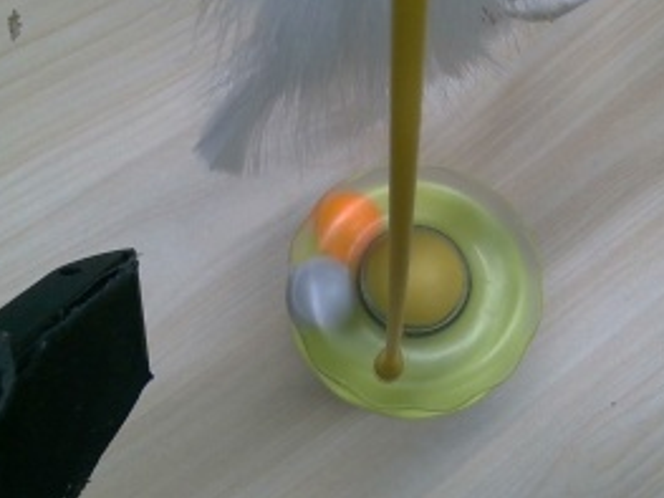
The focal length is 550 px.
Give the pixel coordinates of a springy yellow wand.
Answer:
(405, 127)

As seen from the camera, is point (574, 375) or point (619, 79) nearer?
point (574, 375)

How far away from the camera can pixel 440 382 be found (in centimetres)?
17.7

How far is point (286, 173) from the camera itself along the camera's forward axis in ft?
0.806

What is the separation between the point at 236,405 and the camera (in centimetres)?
22.5

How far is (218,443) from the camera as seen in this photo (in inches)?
8.75

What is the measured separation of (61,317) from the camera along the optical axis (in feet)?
0.240

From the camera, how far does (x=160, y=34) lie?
0.853ft

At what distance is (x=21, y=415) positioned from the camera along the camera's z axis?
0.064 m

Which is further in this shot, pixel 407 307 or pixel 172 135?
pixel 172 135

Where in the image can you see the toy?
(412, 291)

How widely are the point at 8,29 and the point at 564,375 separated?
29.7cm

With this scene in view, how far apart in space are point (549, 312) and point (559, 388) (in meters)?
0.032

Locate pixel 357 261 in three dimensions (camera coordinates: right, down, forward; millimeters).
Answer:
(9, 4, 184)

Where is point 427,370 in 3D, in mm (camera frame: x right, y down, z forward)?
(31, 39, 176)

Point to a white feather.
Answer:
(306,39)

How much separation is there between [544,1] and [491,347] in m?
0.105

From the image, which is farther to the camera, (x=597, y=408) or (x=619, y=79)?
(x=619, y=79)

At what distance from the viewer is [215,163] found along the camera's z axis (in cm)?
24.6

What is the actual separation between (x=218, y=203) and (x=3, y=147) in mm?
100
